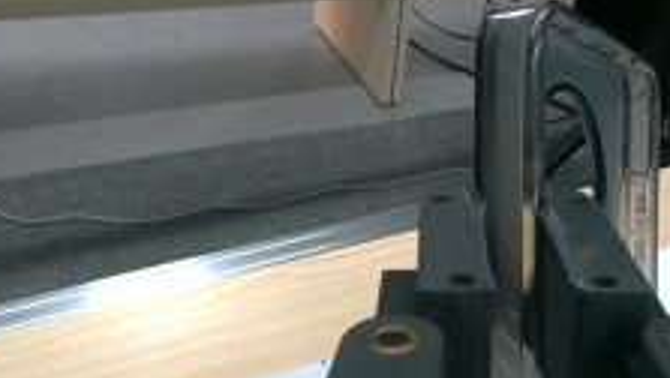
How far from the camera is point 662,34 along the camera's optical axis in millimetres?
1362

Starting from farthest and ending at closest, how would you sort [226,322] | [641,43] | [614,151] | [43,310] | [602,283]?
[641,43], [43,310], [226,322], [614,151], [602,283]

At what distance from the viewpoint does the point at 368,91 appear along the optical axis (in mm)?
1942

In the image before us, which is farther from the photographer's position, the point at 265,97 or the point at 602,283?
the point at 265,97

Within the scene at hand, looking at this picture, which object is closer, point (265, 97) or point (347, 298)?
point (347, 298)

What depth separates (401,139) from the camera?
5.748 ft

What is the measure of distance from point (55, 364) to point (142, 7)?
1.302 meters

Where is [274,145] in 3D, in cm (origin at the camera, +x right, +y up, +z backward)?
(-14.5, 11.1, -171.5)

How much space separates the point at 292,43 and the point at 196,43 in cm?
29.5

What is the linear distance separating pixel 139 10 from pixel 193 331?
1.300 meters

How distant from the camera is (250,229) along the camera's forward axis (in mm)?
1472

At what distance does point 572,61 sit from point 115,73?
201.1 centimetres

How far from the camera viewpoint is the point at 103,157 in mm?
1670

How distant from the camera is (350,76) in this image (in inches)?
79.06

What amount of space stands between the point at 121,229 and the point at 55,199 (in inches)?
7.25

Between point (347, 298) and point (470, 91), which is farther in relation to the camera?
point (470, 91)

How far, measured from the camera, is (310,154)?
168.6cm

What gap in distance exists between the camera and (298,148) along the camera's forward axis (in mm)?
1708

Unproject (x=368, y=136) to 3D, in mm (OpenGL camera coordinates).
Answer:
(93, 140, -1758)

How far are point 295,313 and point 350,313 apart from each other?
0.034 meters

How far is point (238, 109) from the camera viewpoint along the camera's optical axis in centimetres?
185.0

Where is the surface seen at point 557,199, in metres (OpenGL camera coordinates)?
(0.036, -0.002, -0.102)

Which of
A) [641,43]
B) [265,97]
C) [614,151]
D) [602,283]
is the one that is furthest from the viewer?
[265,97]
